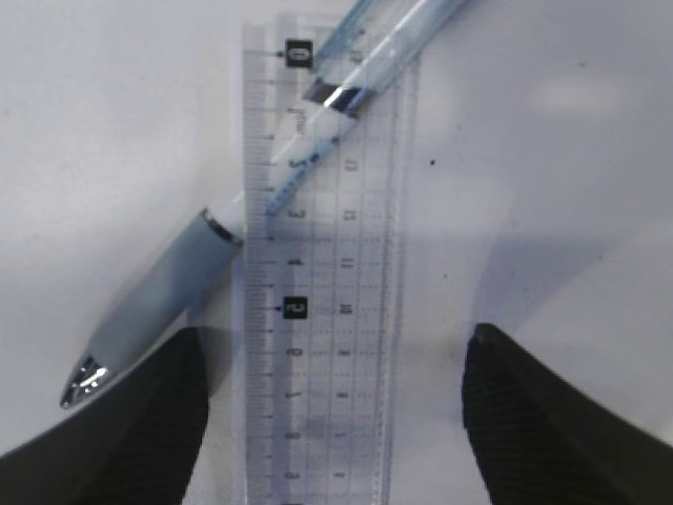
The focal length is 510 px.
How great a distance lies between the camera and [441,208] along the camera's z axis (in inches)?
4.65

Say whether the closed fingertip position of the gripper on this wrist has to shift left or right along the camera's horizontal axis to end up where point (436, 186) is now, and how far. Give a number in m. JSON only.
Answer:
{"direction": "right", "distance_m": 0.023}

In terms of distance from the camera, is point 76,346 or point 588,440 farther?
point 76,346

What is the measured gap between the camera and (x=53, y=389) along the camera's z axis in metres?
0.121

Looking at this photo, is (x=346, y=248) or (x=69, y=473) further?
(x=346, y=248)

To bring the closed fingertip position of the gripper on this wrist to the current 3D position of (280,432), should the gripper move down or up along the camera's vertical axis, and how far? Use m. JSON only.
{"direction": "down", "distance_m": 0.020}

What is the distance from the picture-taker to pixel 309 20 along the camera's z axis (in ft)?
0.346

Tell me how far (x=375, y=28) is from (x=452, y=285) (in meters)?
0.060

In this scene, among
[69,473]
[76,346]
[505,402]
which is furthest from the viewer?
[76,346]

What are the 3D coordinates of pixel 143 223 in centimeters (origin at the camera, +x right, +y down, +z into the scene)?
(-4.3, -0.2, 11.4)

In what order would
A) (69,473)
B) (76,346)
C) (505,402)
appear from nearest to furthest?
(69,473)
(505,402)
(76,346)

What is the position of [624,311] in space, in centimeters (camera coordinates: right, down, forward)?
(7.0, 1.9, 12.8)

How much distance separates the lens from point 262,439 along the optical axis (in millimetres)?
119

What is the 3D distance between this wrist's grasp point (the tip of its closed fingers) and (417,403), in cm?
2.8

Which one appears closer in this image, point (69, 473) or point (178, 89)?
point (69, 473)

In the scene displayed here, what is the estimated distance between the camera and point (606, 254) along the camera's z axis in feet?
0.406

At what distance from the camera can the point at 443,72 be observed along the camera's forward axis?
0.110 m

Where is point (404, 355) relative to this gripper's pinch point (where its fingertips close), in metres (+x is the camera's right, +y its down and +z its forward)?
(0.017, 0.004, 0.005)

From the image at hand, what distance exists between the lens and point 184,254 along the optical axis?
0.107m

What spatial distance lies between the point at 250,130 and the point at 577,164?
73 mm

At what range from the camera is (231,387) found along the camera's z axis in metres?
0.124

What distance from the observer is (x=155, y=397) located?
0.088 m

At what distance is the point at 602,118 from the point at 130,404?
11.1cm

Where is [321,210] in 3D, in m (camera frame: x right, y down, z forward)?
(-0.004, -0.005, 0.108)

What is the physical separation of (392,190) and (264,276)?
0.112 feet

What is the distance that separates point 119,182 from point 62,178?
0.012 metres
